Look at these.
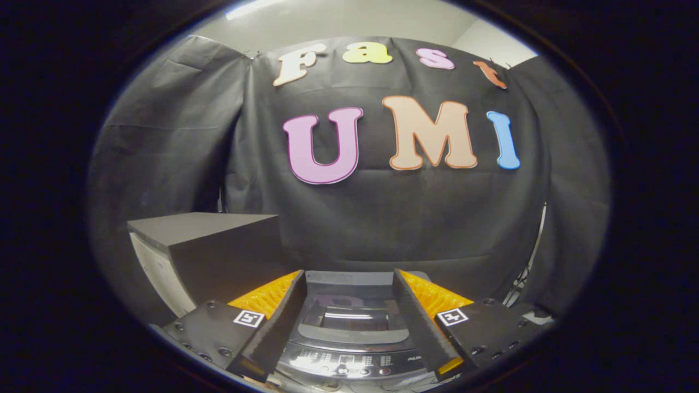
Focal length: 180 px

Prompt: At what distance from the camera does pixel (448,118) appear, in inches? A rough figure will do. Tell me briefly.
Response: Measured from the camera, pixel (448,118) is 19 inches away.

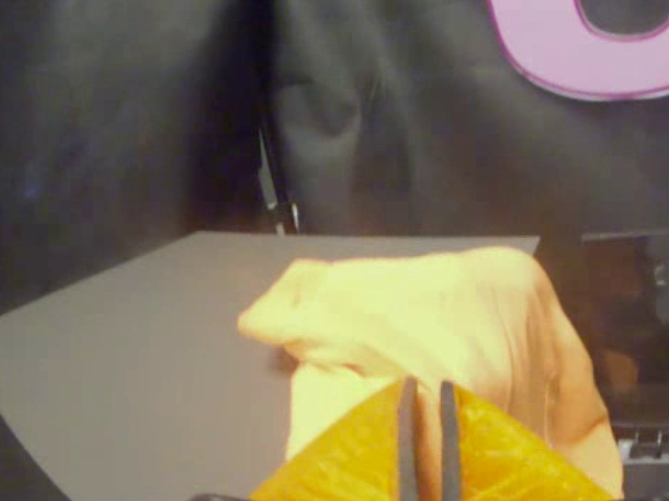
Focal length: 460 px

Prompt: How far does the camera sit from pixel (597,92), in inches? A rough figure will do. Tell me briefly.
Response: The camera sees pixel (597,92) at a depth of 15 inches.

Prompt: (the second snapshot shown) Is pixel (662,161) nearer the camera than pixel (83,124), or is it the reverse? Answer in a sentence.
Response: Of pixel (662,161) and pixel (83,124), the lower depth value goes to pixel (662,161).

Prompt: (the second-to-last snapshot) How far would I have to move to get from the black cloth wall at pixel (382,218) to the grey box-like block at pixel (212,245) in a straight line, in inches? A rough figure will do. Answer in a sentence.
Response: As the crow flies, the black cloth wall at pixel (382,218) to the grey box-like block at pixel (212,245) is 19 inches.

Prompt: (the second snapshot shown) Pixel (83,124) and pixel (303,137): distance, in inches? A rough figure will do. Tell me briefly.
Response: The straight-line distance between pixel (83,124) and pixel (303,137) is 12 inches.

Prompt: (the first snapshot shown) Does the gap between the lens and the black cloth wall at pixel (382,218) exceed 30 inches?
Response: No.

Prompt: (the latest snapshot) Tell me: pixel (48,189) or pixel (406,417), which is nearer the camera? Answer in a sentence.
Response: From the camera's viewpoint, the closer of pixel (48,189) and pixel (406,417) is pixel (406,417).

